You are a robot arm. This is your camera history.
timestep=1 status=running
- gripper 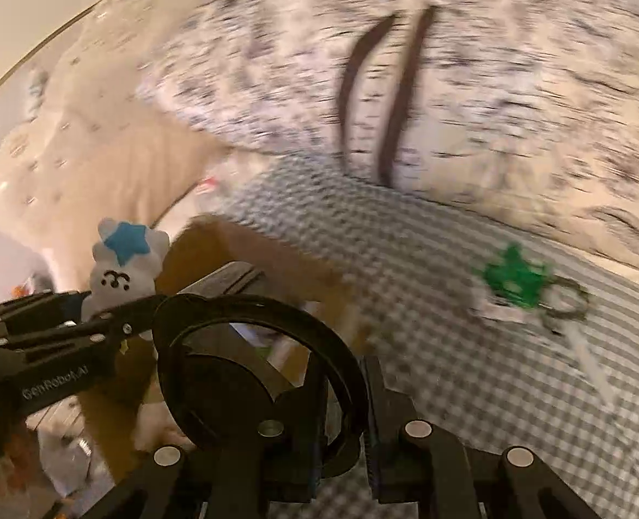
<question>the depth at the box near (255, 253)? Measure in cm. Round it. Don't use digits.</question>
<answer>Thirty-seven centimetres.</answer>
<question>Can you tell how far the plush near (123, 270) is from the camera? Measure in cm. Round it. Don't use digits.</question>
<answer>Eighteen centimetres.</answer>
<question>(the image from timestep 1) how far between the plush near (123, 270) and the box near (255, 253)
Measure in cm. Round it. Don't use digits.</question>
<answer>Nineteen centimetres.</answer>
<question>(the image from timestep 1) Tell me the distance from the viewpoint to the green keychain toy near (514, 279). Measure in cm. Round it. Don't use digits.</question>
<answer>Thirty-four centimetres.</answer>
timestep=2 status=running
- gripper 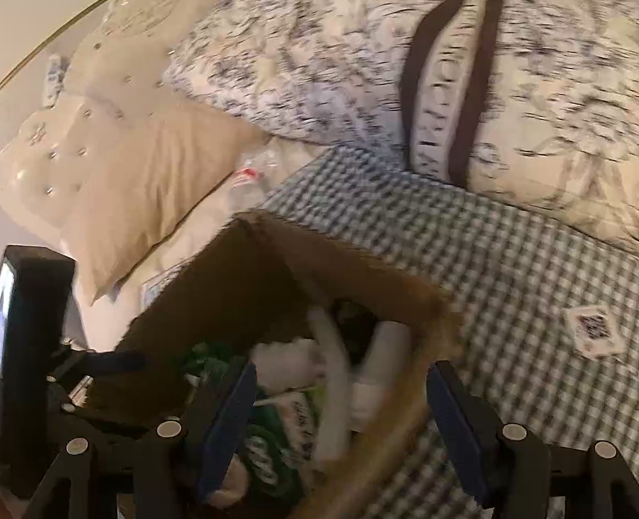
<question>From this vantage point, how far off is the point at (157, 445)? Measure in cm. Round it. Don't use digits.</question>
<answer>Seven centimetres.</answer>
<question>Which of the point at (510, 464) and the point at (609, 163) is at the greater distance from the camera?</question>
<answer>The point at (609, 163).</answer>
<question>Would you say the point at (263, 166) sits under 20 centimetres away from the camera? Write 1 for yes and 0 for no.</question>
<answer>0</answer>
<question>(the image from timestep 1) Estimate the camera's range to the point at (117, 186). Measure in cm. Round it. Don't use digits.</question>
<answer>Sixty-four centimetres.</answer>
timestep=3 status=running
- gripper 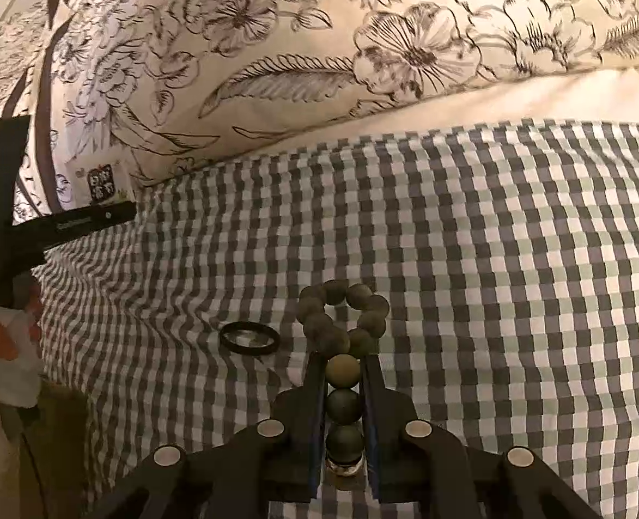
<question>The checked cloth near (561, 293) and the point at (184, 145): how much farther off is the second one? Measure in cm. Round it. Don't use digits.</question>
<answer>Twelve centimetres.</answer>
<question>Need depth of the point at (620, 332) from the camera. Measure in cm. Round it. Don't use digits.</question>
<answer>Thirteen centimetres.</answer>
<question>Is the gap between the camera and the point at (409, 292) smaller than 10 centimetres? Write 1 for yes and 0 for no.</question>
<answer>0</answer>
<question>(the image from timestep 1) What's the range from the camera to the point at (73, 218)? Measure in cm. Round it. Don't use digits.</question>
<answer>Sixty-one centimetres.</answer>
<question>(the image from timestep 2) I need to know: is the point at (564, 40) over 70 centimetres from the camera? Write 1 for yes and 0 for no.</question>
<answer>0</answer>
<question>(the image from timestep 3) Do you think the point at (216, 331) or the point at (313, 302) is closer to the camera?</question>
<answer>The point at (313, 302).</answer>
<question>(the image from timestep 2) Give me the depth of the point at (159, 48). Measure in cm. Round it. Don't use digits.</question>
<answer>Ninety-one centimetres.</answer>
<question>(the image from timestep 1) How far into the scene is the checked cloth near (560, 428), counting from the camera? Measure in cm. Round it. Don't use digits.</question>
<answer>Twenty-five centimetres.</answer>
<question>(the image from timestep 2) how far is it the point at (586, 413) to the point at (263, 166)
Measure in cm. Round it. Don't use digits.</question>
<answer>Sixty centimetres.</answer>
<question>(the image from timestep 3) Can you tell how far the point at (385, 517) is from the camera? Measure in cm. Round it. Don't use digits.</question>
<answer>Fourteen centimetres.</answer>
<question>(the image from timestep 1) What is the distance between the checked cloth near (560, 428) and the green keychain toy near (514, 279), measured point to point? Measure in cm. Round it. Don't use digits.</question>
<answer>Eighteen centimetres.</answer>
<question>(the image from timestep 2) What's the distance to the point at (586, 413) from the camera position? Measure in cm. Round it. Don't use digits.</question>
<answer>Twenty-two centimetres.</answer>
